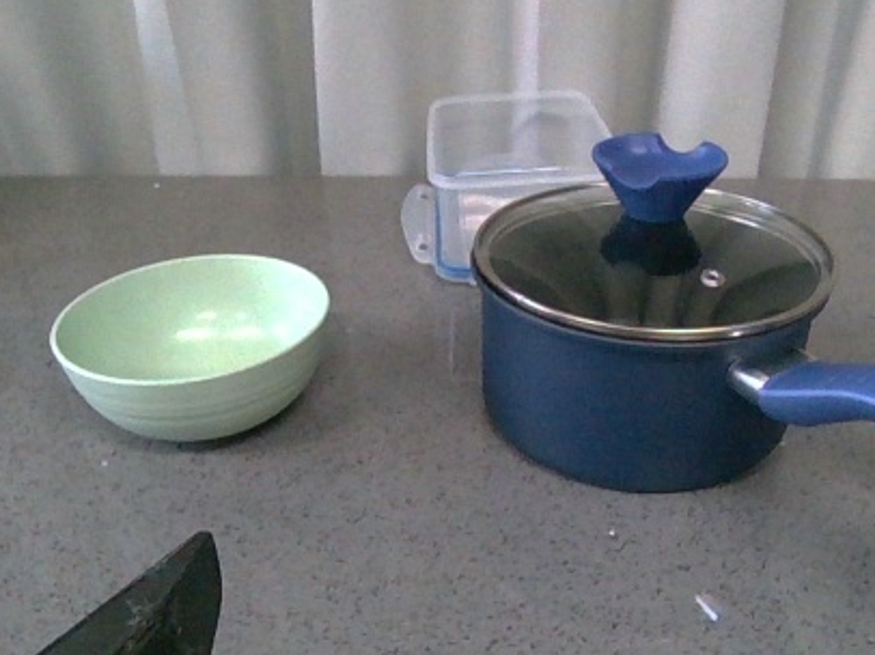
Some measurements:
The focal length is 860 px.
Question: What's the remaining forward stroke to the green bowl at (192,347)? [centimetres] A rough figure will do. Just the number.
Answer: 35

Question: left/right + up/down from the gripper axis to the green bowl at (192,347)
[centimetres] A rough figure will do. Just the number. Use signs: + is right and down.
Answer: [-18, 17]

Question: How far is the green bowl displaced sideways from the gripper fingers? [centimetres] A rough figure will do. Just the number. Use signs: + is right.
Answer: -18

